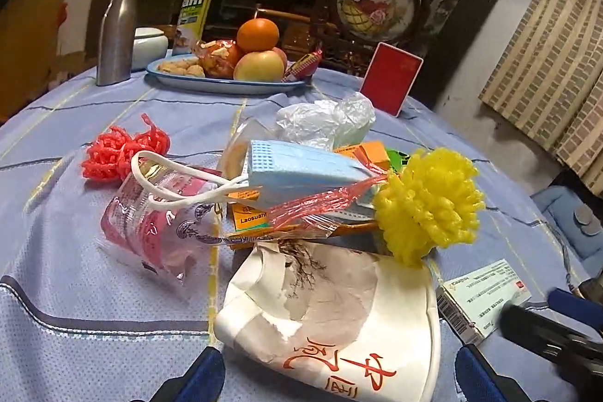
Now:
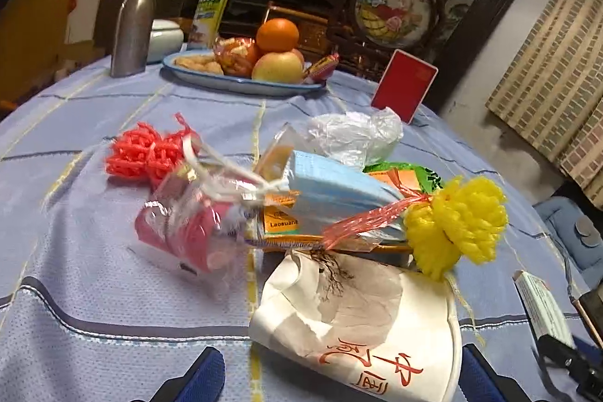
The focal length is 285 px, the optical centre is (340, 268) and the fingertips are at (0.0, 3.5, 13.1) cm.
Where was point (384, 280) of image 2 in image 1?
[357, 270]
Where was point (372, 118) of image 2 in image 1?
[340, 104]
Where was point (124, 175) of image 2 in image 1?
[98, 178]
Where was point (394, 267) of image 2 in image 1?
[368, 255]
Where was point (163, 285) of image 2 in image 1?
[127, 282]
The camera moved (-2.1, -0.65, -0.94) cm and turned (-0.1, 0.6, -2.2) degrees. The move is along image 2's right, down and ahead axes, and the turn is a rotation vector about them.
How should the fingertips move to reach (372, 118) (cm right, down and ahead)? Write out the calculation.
In image 1: (340, 104)
Lens distortion: too large to triangulate
Estimated depth ≈ 19.3 cm
Right of the camera ≈ 2.4 cm
Down from the camera ≈ -11.3 cm
From the fingertips = (right, down, depth) − fingertips = (2.4, -11.3, 19.3) − (0.0, 3.5, 13.1) = (2.4, -14.8, 6.2) cm
Would the fingertips close on that exact spot? no
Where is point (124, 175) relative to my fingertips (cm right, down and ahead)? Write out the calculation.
In image 1: (98, 178)
Lens distortion: too large to triangulate
Estimated depth ≈ 14.7 cm
Right of the camera ≈ -14.9 cm
Down from the camera ≈ -6.4 cm
From the fingertips = (right, down, depth) − fingertips = (-14.9, -6.4, 14.7) − (0.0, 3.5, 13.1) = (-14.9, -9.9, 1.6) cm
Would the fingertips close on that exact spot? no
